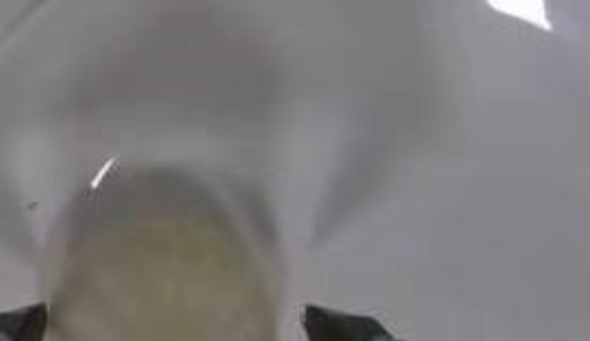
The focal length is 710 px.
Q: From this vantage point, how far off is the spot at (x=534, y=224)? Answer in centimetres. Round it. Answer in a sentence.
A: The depth at the spot at (x=534, y=224) is 28 cm.
Q: Quick sanity check: the spot at (x=211, y=146) more than 33 cm out from the camera?
A: No.
Q: What is the distance between the camera and the spot at (x=450, y=118)? Answer in centimetres. Round it. Answer in a sentence.
A: The spot at (x=450, y=118) sits 27 cm from the camera.
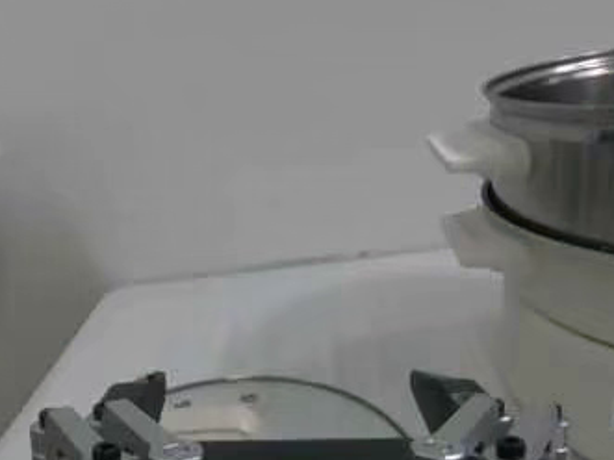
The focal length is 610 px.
Q: From this vantage point, how far off is the spot at (x=232, y=255)? Answer in centimetres. Round it. Answer in a sentence.
A: The depth at the spot at (x=232, y=255) is 74 cm.
Q: Quick sanity check: the spot at (x=269, y=4) more than 91 cm out from the camera?
A: No.
Q: What is the distance between the camera and the spot at (x=592, y=457)? Answer in centimetres. Round it. Answer in a sentence.
A: The spot at (x=592, y=457) sits 36 cm from the camera.
